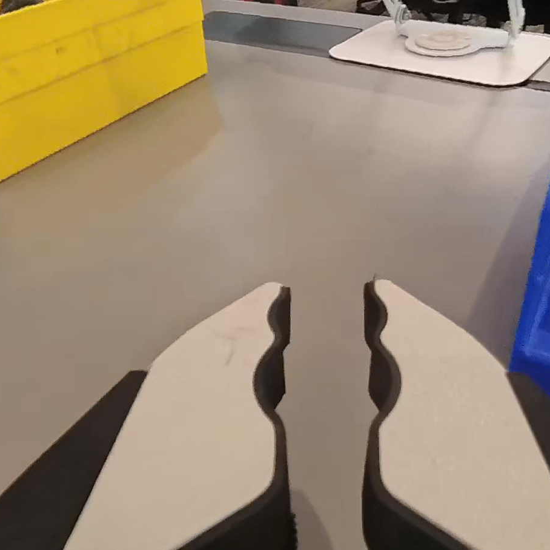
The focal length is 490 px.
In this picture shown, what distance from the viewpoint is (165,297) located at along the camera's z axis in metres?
0.286

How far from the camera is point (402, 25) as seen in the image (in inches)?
24.15

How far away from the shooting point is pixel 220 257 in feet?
1.019

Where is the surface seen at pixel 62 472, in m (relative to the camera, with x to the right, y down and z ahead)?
(-0.031, 0.030, 0.074)

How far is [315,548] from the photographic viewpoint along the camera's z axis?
0.545ft

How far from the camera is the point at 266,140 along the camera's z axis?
0.432 meters

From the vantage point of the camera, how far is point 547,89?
0.460m

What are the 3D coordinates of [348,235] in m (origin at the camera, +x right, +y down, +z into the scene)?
(0.049, -0.024, 0.314)

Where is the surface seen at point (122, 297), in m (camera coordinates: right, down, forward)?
(-0.084, 0.015, 0.290)

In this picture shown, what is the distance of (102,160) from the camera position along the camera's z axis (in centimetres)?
43.5

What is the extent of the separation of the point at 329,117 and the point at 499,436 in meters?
0.417

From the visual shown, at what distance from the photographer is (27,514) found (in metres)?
0.069

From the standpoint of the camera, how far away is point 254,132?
44.8 cm
